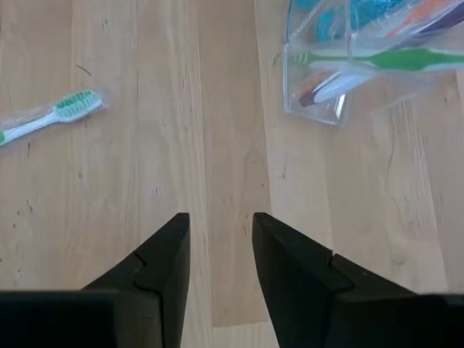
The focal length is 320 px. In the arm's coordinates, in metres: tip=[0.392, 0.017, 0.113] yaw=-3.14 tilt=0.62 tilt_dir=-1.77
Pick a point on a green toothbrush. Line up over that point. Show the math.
Green toothbrush: pixel (411, 59)
Spot straight below the gripper: (182, 237)
Offset right in the image ≈ 0.103 m
Offset up in the image ≈ 0.085 m
Image right, in the arm's axes = (cos(yaw), sin(yaw)) = (cos(-3.14), sin(-3.14)) = (-1.000, -0.002)
Image up, in the arm's axes = (-sin(yaw), cos(yaw)) = (0.002, -1.000)
Move = offset right × image right + offset up × image up = 0.103 × (-1.000, -0.002) + 0.085 × (0.002, -1.000) = (-0.103, -0.085) m
Target = tip + move = (0.392, 0.017) + (-0.103, -0.085) = (0.289, -0.068) m
Distance to move = √((-0.103)² + (-0.085)²) = 0.134 m
Lined up already (within 0.02 m)? 0.134 ≥ 0.02, so no
